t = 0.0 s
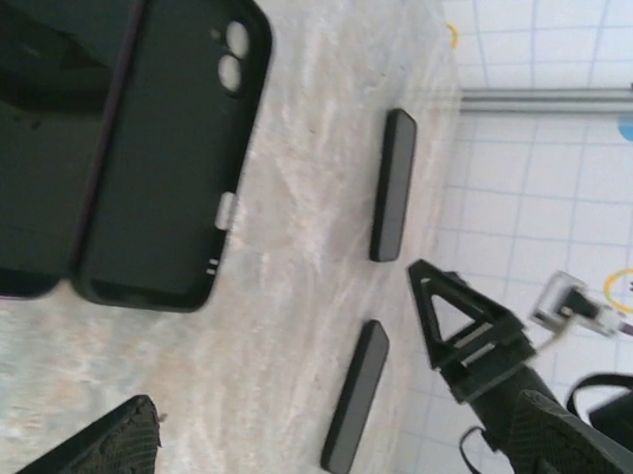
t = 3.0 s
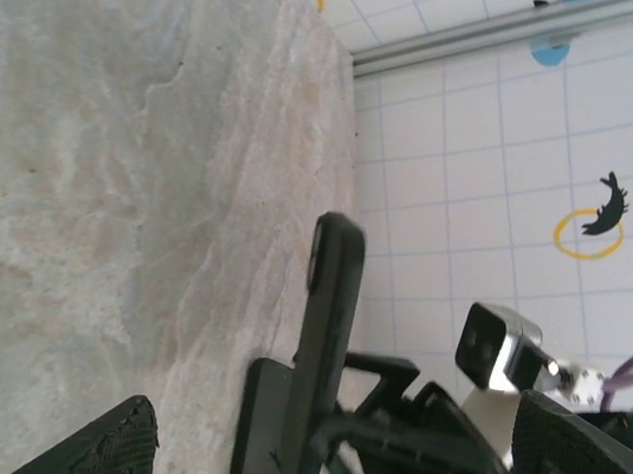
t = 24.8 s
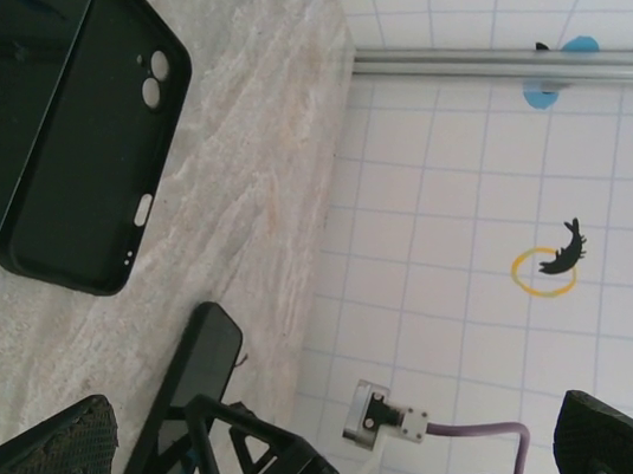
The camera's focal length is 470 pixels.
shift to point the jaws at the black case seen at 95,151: left by 0.12 m / up by 0.02 m
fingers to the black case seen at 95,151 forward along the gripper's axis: 0.16 m
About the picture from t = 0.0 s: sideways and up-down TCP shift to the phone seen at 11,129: left by 0.09 m / up by 0.05 m
